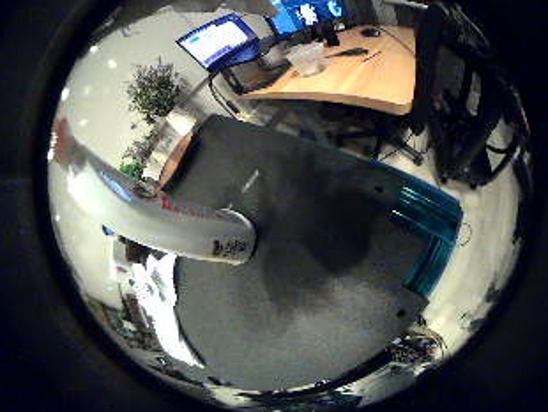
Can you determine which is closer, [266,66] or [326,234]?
[326,234]

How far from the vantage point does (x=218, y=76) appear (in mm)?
460

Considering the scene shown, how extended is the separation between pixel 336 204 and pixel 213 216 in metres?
0.129

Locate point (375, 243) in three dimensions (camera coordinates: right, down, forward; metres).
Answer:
(0.093, 0.040, 0.104)

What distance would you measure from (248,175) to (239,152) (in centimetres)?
7.6

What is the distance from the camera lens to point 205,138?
16.32 inches

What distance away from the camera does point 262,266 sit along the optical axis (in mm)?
159

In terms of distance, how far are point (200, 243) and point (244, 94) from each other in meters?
0.594

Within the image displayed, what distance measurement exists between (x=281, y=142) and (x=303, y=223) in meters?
0.139

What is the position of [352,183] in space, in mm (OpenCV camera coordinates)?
(86, -22, 129)

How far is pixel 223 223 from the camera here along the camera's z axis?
0.133m

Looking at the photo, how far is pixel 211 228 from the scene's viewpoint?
115mm

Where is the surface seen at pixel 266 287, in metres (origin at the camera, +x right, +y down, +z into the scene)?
(-0.011, 0.096, 0.149)

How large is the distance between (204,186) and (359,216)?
12.04 inches

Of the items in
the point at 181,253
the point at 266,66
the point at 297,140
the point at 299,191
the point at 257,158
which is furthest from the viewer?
the point at 266,66

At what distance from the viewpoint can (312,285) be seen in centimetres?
12.5

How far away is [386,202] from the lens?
10.5cm

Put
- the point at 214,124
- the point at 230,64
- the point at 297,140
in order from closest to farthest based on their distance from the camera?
1. the point at 297,140
2. the point at 230,64
3. the point at 214,124

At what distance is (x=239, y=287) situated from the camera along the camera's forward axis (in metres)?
0.167

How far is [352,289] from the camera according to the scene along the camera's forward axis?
104 mm

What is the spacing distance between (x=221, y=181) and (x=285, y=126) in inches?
34.75

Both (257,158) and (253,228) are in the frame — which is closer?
(253,228)
